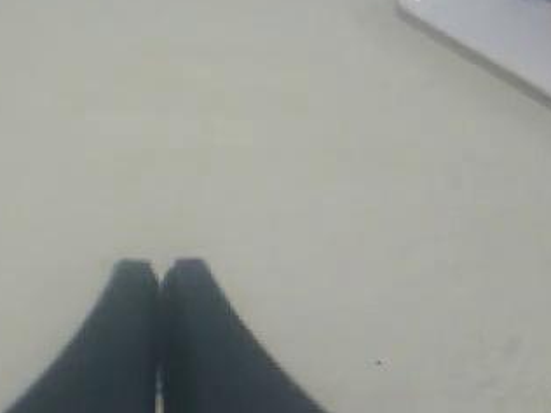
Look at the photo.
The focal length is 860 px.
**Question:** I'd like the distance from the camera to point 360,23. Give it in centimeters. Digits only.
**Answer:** 58.2

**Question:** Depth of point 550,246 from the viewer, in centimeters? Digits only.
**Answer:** 42.0

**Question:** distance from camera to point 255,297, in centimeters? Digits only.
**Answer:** 37.4

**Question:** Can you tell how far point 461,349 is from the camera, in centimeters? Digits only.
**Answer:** 36.5

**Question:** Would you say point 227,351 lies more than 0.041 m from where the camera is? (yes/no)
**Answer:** Yes

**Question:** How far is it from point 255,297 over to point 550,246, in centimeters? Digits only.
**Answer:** 14.3

